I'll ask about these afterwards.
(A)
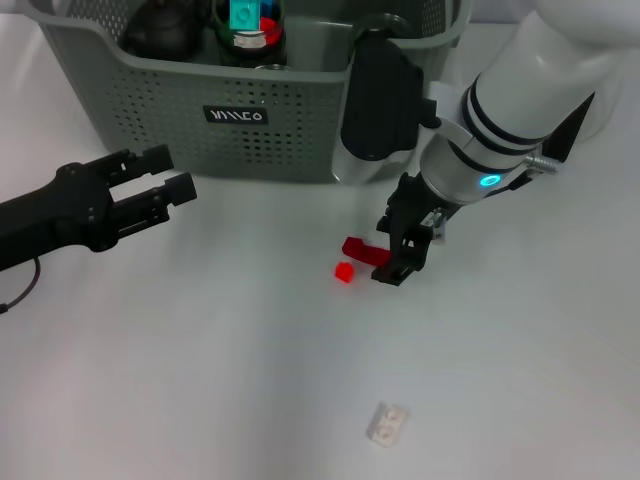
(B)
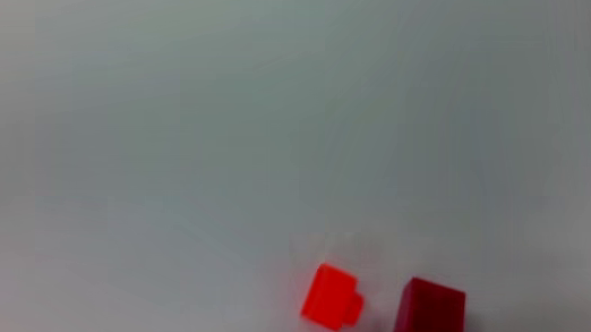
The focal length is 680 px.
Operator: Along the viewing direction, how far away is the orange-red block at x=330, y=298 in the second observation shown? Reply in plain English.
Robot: The camera is 0.20 m from the orange-red block at x=330, y=298 in the second observation shown.
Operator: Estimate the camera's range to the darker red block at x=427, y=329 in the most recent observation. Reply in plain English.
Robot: 0.20 m.
